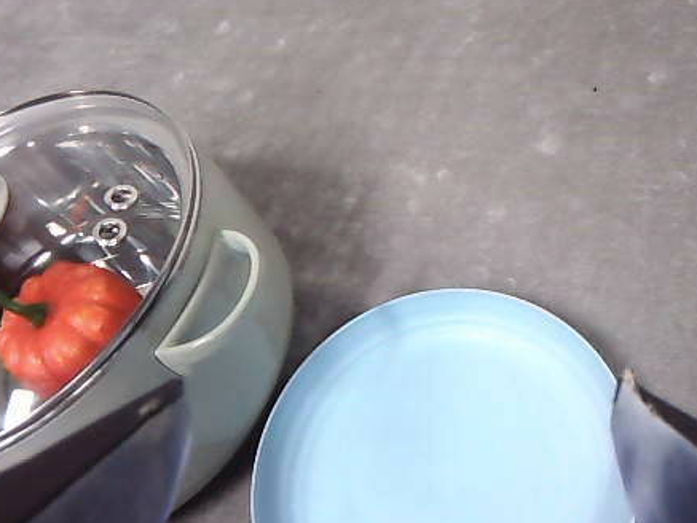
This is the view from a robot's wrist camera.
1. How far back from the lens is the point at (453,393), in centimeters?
It's roughly 39.8 cm from the lens.
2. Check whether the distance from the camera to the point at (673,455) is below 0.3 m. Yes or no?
Yes
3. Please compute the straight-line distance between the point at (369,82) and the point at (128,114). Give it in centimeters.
Somewhere around 21.3 cm.
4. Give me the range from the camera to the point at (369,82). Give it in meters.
Close to 0.578 m.
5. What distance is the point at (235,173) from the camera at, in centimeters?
It's roughly 57.3 cm from the lens.
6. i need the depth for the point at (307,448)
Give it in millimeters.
I'd estimate 409 mm.
